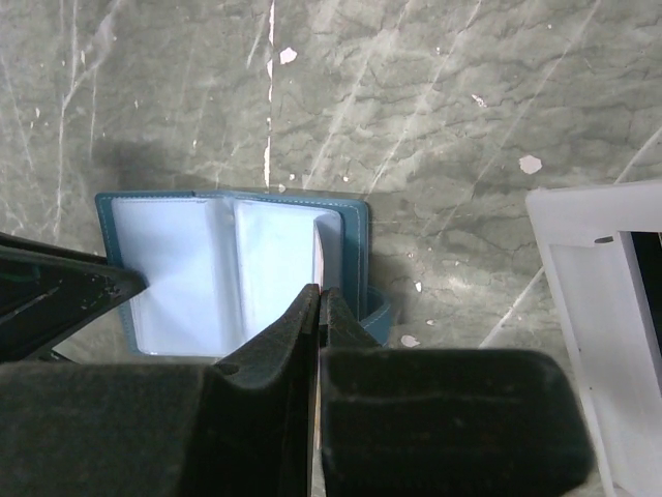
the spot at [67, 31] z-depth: 24 centimetres
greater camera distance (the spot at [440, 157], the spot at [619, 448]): the spot at [440, 157]
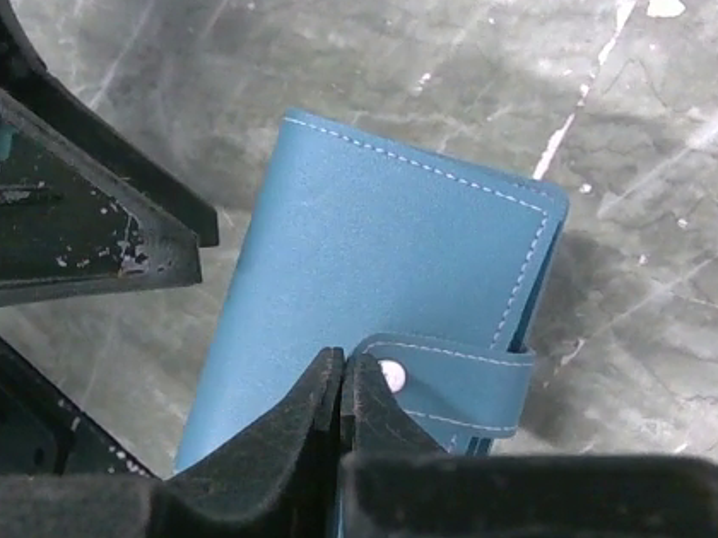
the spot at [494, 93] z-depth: 21 centimetres
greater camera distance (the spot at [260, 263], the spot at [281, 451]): the spot at [260, 263]
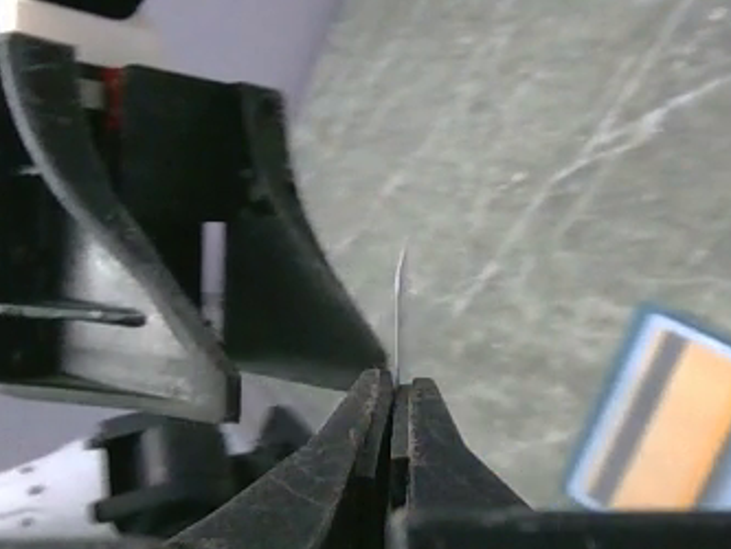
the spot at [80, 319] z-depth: 24 centimetres
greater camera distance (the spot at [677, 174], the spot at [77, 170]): the spot at [677, 174]
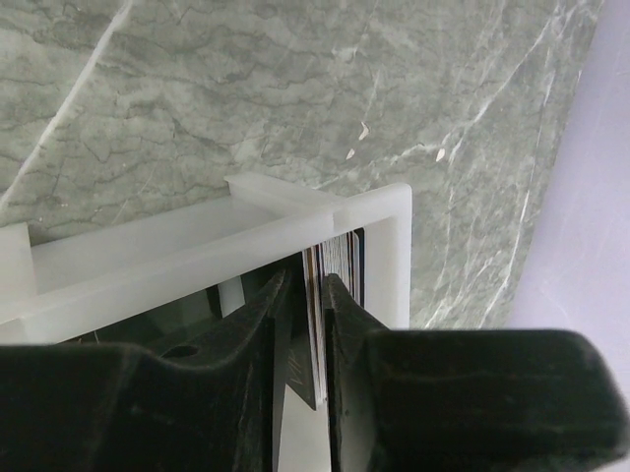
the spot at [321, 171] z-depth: 22 centimetres
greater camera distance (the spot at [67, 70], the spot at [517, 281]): the spot at [517, 281]
